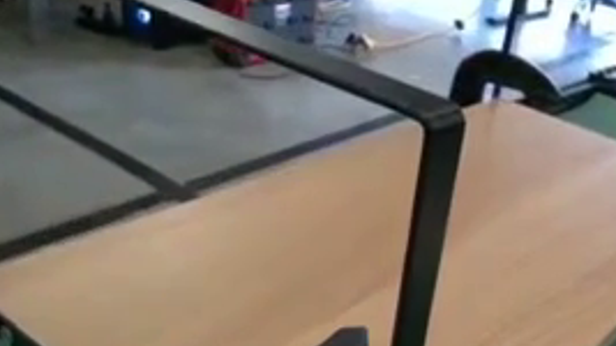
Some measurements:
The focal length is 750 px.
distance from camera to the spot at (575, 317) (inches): 12.5
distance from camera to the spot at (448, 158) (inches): 5.1
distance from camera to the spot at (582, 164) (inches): 19.0
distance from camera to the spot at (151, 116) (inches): 107.9
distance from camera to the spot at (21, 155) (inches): 97.4
